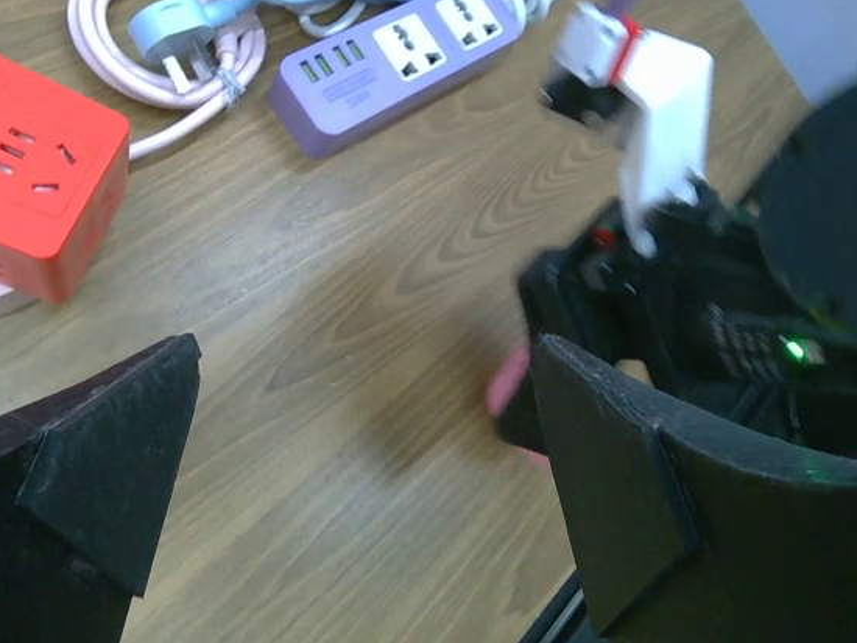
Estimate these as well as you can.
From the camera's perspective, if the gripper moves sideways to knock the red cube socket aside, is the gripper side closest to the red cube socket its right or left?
left

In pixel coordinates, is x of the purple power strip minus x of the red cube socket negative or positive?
positive

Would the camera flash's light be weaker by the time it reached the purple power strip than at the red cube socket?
yes

